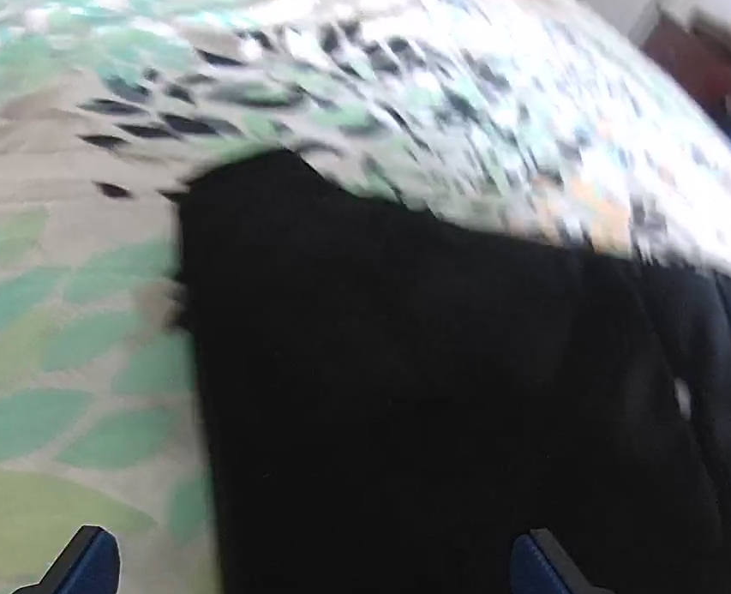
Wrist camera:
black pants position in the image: (429, 436)
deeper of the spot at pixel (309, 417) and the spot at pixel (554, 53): spot at pixel (554, 53)
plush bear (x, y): Not in this picture
